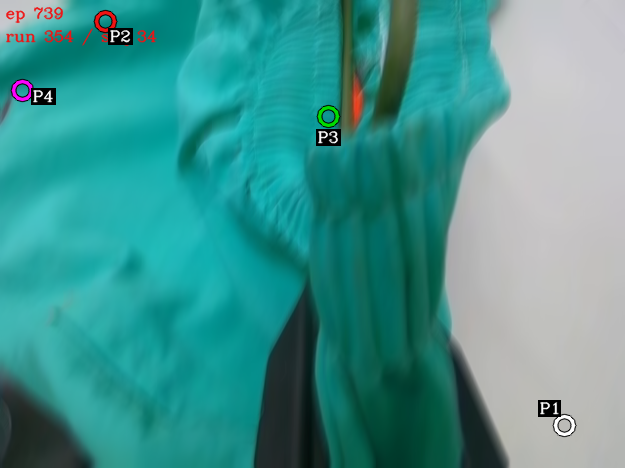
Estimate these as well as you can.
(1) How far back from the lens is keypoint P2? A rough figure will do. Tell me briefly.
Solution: The camera's distance to keypoint P2 comes out to 180mm.
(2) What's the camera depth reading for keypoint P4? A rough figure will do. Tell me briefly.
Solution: Looking through the camera, keypoint P4 is about 181mm away.
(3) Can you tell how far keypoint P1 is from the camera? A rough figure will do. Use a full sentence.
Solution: From where the picture was taken, keypoint P1 is about 176mm away.
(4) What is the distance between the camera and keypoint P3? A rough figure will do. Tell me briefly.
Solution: The range from the camera to keypoint P3 is 106mm.
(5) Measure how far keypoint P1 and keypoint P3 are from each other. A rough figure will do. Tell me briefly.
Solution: Keypoint P1 and keypoint P3 are 180mm apart.
